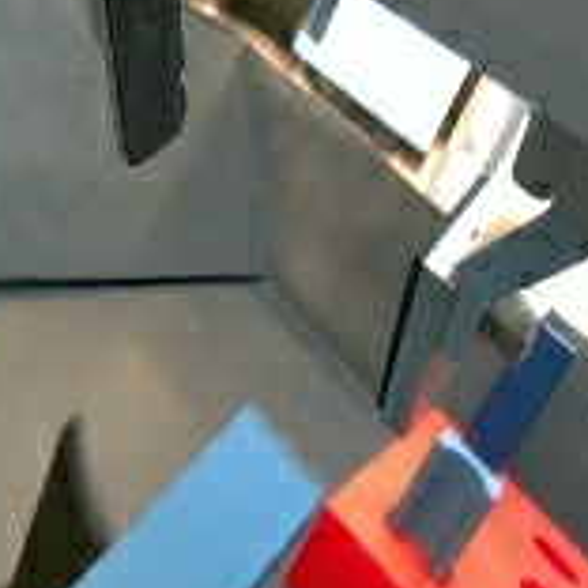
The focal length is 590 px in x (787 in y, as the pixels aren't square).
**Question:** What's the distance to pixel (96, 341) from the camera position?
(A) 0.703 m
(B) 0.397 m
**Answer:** (B)

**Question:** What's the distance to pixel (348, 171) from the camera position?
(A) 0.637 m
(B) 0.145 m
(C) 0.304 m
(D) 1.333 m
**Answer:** (A)

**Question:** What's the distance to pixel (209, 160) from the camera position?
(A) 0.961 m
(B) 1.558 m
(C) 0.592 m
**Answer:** (C)

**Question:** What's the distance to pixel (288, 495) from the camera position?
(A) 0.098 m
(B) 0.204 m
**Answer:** (B)

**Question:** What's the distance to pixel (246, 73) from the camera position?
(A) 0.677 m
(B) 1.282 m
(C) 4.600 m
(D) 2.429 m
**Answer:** (A)

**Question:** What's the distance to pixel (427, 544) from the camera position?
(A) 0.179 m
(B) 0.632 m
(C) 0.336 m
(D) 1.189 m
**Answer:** (C)

